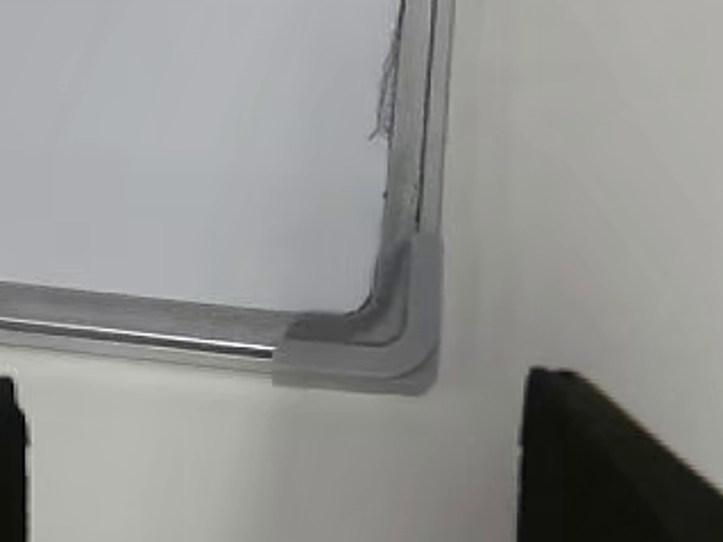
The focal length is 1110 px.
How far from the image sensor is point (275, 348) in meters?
0.32

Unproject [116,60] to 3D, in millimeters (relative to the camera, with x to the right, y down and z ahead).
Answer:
(-83, -71, 369)

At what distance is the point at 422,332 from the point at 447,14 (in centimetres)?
12.0

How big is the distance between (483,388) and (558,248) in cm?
5.2

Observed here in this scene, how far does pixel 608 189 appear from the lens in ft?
1.18

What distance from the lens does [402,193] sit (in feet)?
1.15

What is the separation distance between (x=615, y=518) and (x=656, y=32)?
0.32 metres

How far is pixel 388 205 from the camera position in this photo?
1.139 ft

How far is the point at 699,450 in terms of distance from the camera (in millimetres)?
329

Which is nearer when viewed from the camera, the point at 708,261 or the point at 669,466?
the point at 669,466

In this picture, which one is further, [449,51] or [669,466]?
[449,51]

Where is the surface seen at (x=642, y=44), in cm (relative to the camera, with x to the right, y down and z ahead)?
(9.5, -7.7, 38.2)

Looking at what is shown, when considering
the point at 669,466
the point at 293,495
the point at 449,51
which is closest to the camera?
the point at 669,466

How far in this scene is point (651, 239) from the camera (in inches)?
13.93

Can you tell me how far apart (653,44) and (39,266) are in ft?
0.71

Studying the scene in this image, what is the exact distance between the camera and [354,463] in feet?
1.06

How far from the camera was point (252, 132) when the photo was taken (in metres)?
0.36

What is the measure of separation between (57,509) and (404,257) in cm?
12.5

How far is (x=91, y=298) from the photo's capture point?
333 millimetres

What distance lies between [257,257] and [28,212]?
7.5cm

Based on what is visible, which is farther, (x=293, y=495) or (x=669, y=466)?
(x=293, y=495)

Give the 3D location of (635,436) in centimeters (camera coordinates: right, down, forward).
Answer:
(2.5, 1.5, 10.5)

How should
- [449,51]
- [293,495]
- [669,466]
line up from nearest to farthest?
[669,466] < [293,495] < [449,51]
